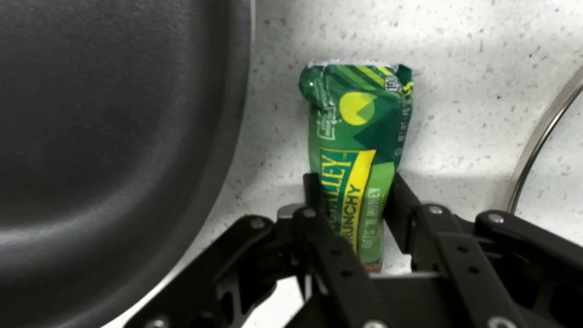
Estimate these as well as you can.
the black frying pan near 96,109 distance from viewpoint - 15.3 centimetres
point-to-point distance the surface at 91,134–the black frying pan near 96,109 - 1.2 centimetres
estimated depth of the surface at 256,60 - 15.2 centimetres
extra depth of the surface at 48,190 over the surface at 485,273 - 8.0 centimetres
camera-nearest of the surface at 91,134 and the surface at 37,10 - the surface at 37,10
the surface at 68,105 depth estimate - 15.2 centimetres
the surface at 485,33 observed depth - 15.2 centimetres
